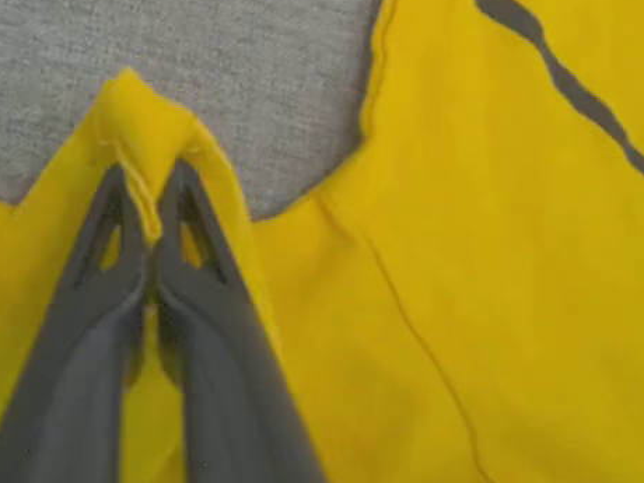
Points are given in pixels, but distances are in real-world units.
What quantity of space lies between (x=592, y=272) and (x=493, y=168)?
3.3 centimetres

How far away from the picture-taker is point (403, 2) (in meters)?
0.145

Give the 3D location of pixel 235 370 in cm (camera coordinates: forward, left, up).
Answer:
(7.1, 0.9, -1.3)

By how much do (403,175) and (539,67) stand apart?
0.046 m

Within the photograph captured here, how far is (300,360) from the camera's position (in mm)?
129

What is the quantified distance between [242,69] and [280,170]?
0.020 m

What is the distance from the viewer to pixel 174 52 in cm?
12.0

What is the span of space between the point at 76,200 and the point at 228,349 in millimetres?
44

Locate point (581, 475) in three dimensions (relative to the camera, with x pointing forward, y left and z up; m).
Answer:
(0.163, -0.050, -0.046)

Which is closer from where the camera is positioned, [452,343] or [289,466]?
[289,466]

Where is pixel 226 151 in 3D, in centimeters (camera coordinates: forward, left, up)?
(12.6, 1.7, 1.6)

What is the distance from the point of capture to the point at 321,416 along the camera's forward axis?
5.19 inches

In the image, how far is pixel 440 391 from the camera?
0.466ft

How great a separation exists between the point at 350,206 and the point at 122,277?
0.210 ft

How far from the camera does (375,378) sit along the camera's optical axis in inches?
5.36

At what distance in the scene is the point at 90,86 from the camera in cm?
11.2

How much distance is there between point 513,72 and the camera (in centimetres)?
15.9

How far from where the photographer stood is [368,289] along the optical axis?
0.137 meters

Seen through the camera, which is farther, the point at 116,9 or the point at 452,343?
the point at 452,343

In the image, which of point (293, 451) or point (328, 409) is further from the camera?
point (328, 409)

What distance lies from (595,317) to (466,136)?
0.162 feet

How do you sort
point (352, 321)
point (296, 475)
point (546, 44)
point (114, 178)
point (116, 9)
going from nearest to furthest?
1. point (296, 475)
2. point (114, 178)
3. point (116, 9)
4. point (352, 321)
5. point (546, 44)

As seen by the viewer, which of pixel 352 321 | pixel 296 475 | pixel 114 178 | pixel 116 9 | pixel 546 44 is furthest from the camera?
pixel 546 44
